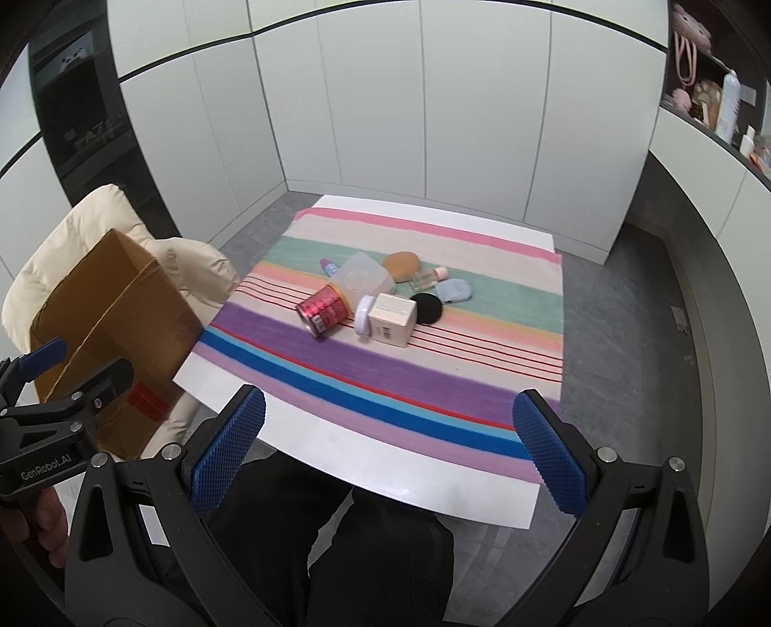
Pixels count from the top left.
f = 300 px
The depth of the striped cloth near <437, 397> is 35.2 centimeters.
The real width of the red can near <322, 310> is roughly 6.4 centimeters.
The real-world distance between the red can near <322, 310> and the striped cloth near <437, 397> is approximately 18.8 centimeters.
